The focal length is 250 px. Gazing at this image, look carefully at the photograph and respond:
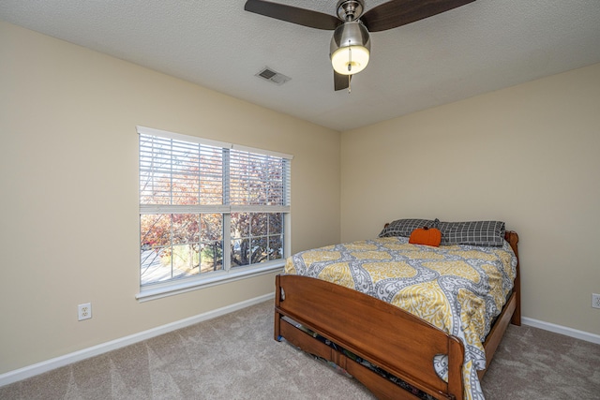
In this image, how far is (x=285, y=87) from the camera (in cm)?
264

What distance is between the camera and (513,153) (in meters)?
2.60

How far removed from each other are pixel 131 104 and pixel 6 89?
0.73 metres

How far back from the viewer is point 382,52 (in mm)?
2045

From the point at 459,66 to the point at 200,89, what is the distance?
2.47 m

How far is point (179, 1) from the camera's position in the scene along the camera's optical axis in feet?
5.05

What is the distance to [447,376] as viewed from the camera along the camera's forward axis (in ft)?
3.85

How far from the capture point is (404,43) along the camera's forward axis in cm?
193

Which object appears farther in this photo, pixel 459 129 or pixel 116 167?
pixel 459 129

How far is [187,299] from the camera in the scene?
98.5 inches

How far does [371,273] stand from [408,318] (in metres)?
0.36

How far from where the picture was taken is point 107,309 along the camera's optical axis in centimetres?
208

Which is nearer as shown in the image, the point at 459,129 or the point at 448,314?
the point at 448,314

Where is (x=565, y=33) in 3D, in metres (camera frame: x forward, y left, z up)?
(1.81, -1.90, 1.19)

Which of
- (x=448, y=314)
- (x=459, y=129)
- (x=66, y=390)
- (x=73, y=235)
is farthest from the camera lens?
(x=459, y=129)

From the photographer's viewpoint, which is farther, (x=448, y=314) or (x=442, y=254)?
(x=442, y=254)

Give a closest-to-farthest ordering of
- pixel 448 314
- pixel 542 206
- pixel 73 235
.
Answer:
1. pixel 448 314
2. pixel 73 235
3. pixel 542 206

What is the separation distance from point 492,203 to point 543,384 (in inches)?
65.1

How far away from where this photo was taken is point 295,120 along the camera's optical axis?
3.54 meters

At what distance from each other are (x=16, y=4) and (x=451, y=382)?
320cm

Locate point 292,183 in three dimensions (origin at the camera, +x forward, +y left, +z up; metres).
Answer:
(3.45, 0.10, 0.23)

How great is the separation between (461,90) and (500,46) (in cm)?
76

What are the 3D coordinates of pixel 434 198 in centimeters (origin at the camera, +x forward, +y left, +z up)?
(316, -167, 2)
